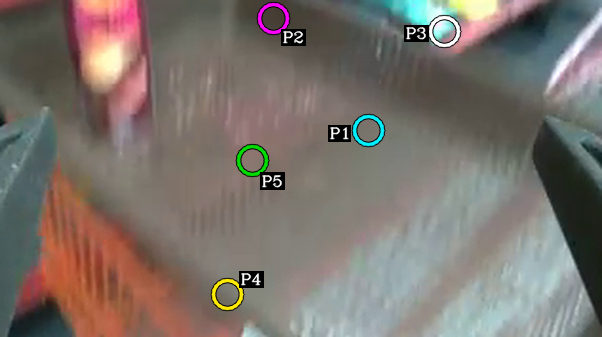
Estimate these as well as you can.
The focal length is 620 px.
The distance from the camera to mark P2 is 0.71 m.
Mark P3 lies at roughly 1.34 m from the camera.
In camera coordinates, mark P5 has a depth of 0.57 m.
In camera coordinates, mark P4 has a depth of 0.37 m.
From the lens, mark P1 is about 0.61 m away.
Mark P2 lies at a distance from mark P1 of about 0.19 m.
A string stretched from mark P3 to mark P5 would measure 0.89 m.
